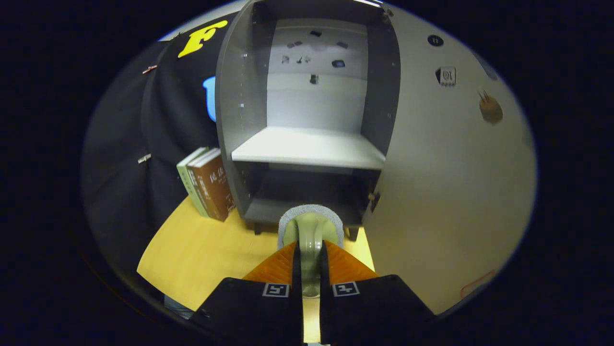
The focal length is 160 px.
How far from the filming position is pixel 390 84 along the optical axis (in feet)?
0.847

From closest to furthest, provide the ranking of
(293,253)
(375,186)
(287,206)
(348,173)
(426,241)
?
(293,253) < (426,241) < (375,186) < (287,206) < (348,173)

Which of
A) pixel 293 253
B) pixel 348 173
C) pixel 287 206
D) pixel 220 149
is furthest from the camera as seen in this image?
pixel 348 173

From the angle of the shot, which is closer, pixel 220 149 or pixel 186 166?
pixel 220 149

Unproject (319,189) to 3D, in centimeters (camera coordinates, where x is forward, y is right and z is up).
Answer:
(52.6, 3.0, -3.9)

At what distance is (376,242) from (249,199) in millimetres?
365

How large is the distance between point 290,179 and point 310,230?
43.4cm

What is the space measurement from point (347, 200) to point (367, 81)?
46.6cm

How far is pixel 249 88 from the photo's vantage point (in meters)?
0.318

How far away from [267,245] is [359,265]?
412 mm

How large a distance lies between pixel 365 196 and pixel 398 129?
230 millimetres

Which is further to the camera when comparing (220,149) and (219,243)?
(219,243)

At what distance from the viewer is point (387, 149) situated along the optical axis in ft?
1.047

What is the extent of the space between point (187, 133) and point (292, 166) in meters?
0.594

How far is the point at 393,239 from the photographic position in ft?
0.798

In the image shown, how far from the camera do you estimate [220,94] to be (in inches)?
8.46

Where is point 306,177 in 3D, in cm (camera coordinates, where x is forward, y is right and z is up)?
(58.1, -1.7, 0.7)

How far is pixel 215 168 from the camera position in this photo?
1.420 ft

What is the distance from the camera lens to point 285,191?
19.91 inches

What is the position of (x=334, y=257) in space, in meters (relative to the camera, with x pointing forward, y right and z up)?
(0.112, 0.019, -0.072)

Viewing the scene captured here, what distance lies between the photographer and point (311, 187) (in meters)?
0.532

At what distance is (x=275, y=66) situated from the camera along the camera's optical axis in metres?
0.393

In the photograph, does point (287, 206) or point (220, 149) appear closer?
point (220, 149)
